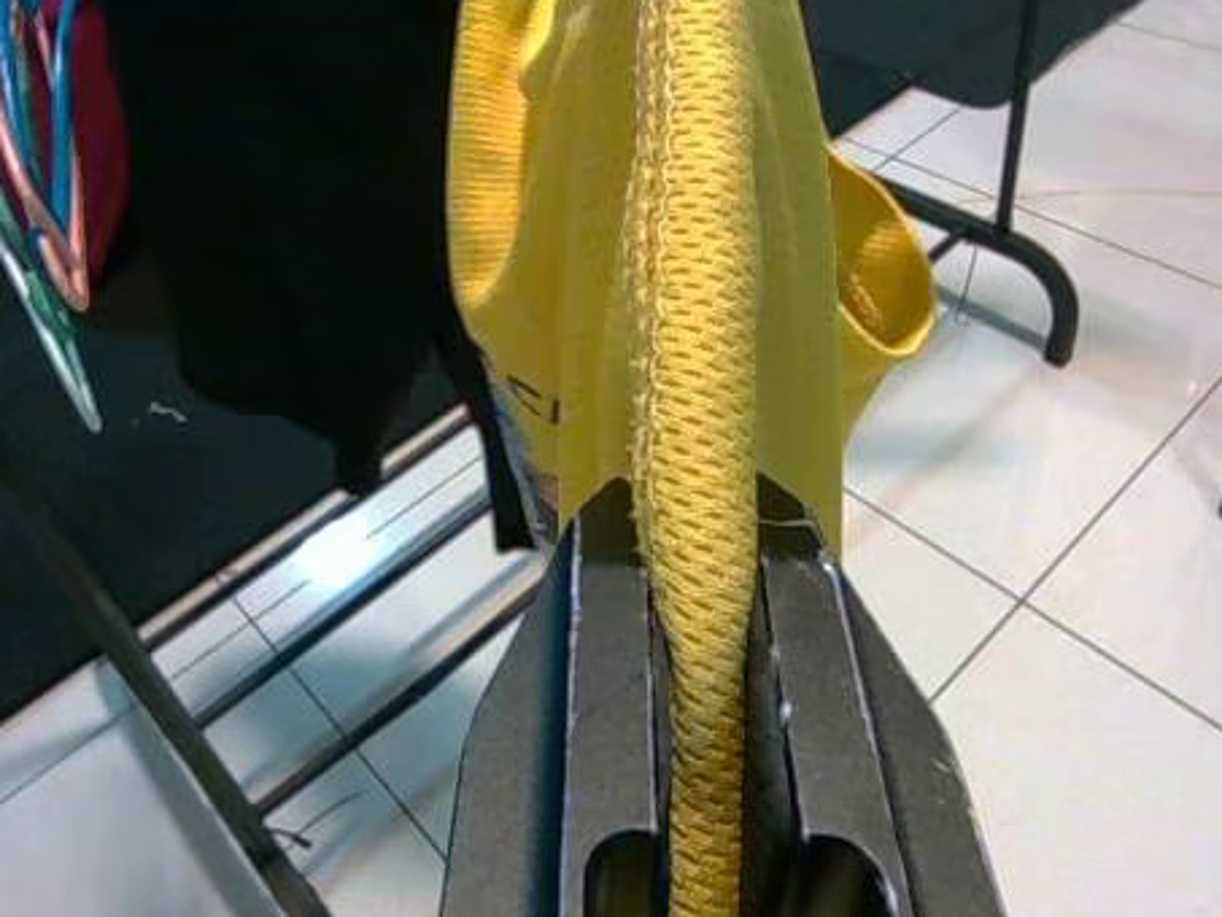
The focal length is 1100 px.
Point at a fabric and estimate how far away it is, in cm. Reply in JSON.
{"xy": [686, 289], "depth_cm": 8.3}
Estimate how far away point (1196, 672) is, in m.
0.971
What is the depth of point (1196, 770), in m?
0.912
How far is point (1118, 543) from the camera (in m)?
1.074
